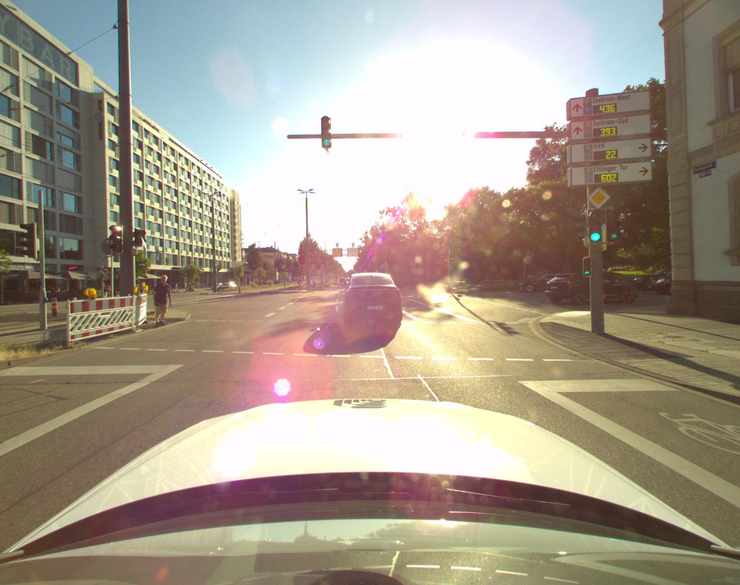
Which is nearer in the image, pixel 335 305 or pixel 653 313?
pixel 653 313

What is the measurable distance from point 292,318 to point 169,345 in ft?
17.2

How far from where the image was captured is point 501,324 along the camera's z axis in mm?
10468

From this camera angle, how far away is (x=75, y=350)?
707 cm

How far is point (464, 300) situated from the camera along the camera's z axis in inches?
754

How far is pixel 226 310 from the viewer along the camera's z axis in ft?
52.3

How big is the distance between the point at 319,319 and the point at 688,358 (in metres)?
9.73

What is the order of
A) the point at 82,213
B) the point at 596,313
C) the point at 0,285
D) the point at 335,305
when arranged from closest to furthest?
the point at 596,313 → the point at 335,305 → the point at 0,285 → the point at 82,213

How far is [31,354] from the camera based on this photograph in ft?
20.9

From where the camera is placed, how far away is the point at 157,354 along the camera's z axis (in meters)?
6.65

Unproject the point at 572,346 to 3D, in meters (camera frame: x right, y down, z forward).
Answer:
(4.41, 1.15, 7.37)

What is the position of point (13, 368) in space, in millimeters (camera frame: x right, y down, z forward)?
(-6413, 1353, 5569)

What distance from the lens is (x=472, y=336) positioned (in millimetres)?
8466

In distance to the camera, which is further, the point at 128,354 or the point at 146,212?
the point at 146,212

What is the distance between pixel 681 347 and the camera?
6.74 metres

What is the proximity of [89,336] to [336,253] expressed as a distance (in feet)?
175

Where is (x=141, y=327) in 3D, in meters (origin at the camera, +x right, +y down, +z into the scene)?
(-7.47, 1.12, 10.25)

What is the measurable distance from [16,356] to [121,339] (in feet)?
7.53

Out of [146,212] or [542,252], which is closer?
[542,252]

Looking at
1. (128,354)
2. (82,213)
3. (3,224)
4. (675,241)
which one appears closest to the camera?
(128,354)

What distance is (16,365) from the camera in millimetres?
5724

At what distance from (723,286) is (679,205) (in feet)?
8.79

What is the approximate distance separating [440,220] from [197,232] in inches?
2272
